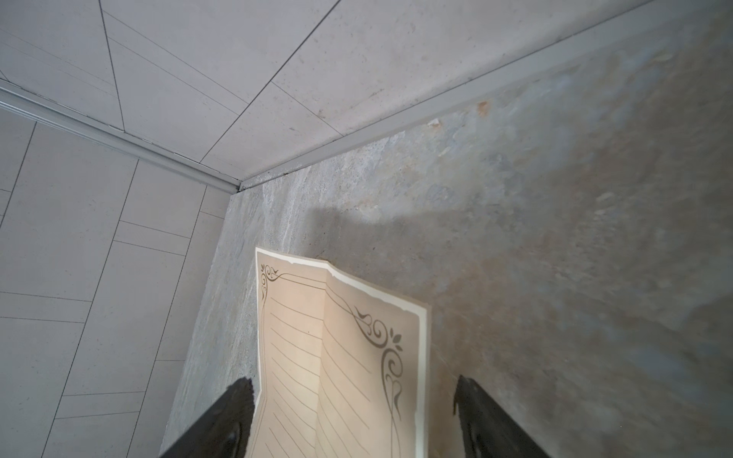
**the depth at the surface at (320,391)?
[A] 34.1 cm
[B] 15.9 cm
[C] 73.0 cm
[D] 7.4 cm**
[B]

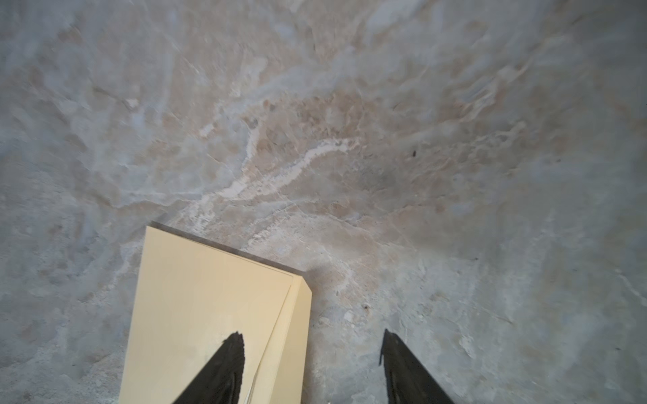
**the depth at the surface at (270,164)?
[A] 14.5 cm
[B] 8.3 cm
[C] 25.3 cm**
[A]

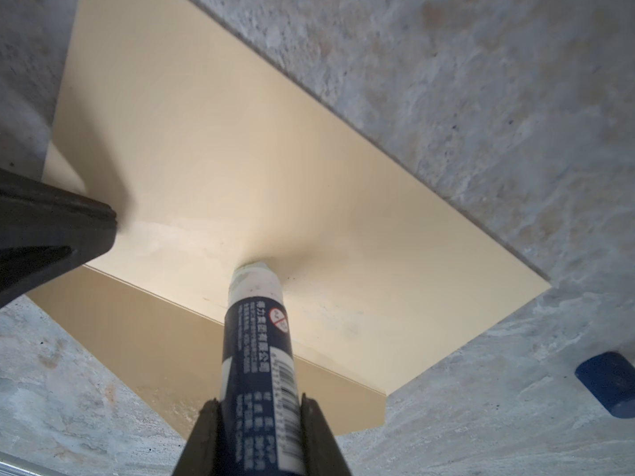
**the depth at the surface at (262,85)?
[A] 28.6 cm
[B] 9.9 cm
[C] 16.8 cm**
[B]

